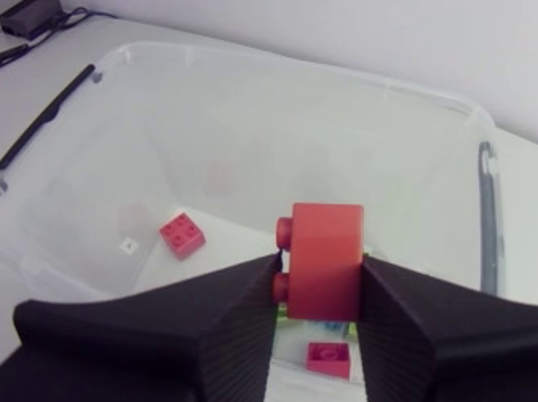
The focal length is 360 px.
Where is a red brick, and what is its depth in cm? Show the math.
Location: (323, 257)
Edges: (314, 319), (322, 204)
Size in the image = √((322 − 314)² + (319 − 204)²) = 115 px
Actual size ≈ 3.1 cm
Depth = focal length × actual size / size in the image = 360 × 3.1 / 115 = 9.7 cm
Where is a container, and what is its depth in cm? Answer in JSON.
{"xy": [465, 122], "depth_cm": 21.8}
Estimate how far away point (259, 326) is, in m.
0.073
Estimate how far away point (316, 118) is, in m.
0.252
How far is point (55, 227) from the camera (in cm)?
20.5
